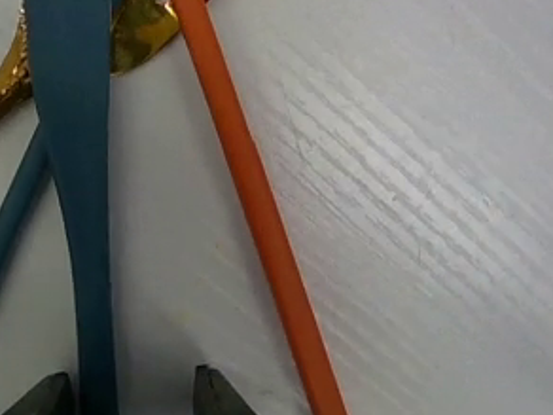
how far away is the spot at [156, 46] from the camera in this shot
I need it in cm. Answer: 13
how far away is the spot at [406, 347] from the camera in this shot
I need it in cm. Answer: 15
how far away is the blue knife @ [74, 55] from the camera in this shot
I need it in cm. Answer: 13
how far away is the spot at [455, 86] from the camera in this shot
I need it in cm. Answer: 14
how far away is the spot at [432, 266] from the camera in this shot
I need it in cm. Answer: 15
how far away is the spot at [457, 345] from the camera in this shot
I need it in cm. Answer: 15
